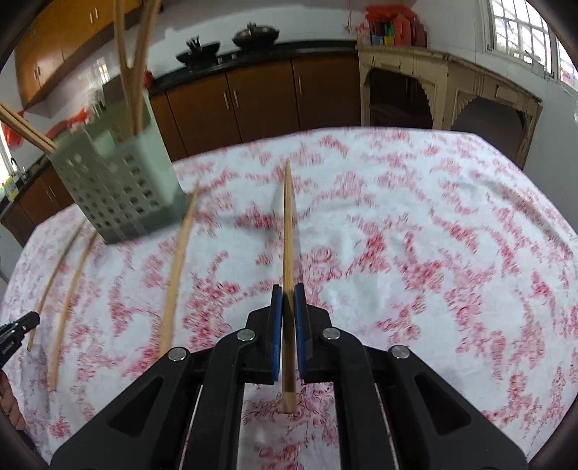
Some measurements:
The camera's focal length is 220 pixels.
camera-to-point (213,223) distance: 21.5 cm
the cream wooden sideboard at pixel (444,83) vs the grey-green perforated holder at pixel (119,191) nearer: the grey-green perforated holder
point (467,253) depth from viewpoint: 15.1 cm
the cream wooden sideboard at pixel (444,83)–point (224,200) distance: 73.2 cm
